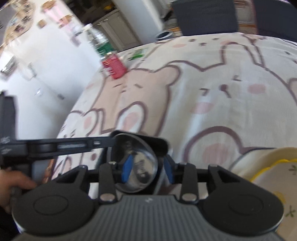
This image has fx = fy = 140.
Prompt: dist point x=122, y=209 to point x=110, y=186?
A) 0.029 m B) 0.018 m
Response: B

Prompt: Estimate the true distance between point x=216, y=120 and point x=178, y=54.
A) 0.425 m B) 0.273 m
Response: B

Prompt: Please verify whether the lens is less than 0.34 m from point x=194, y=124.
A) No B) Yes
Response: B

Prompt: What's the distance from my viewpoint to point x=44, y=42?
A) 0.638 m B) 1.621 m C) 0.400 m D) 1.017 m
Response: A

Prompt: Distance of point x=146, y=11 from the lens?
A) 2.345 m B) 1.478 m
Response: B

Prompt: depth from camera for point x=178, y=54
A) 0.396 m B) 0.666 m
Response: A

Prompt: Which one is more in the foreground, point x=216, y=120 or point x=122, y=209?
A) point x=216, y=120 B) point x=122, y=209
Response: B

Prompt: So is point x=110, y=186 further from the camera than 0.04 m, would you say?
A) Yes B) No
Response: A

